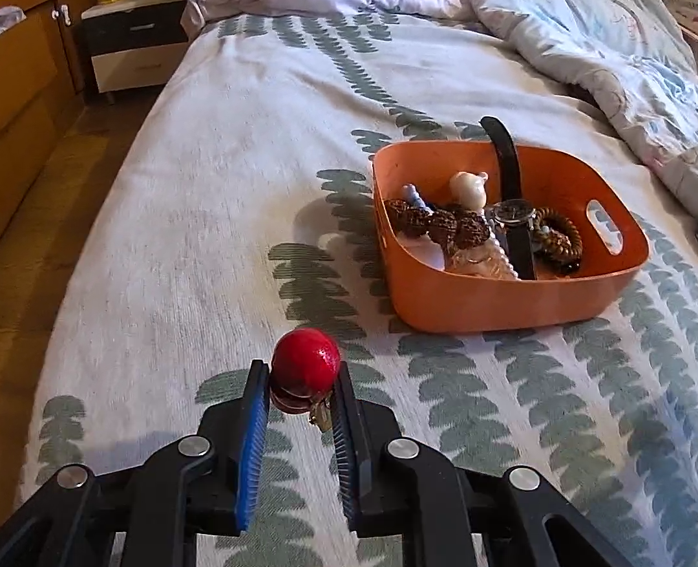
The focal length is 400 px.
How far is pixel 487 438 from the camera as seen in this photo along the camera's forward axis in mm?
213

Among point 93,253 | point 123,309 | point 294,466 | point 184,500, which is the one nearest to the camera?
point 184,500

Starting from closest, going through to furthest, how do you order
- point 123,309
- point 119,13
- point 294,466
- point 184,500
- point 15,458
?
point 184,500
point 294,466
point 123,309
point 15,458
point 119,13

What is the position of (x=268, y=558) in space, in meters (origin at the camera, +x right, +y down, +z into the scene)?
(-0.033, 0.129, 0.152)

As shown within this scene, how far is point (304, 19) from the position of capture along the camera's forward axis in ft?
2.452

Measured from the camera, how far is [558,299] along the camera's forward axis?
9.01 inches

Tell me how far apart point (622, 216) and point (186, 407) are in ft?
1.108

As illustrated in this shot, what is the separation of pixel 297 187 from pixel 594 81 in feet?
1.905

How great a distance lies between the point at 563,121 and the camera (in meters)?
0.513

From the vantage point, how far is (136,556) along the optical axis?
0.149 ft

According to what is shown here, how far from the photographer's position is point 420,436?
0.210 meters

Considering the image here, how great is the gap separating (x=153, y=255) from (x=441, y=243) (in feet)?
0.677

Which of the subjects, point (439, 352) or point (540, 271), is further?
point (540, 271)

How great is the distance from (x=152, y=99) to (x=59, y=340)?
146.1cm

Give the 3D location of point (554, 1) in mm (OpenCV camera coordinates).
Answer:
(685, -857, 896)

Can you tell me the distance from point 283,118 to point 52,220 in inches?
34.73

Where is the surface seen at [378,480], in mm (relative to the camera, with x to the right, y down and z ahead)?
(7, 41, 76)

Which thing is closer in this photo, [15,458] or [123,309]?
[123,309]

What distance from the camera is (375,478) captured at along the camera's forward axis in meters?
0.077

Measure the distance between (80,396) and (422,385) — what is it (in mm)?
215

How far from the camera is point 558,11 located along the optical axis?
90.3cm

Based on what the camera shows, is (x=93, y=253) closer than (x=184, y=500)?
No

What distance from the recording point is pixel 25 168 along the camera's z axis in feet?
2.593
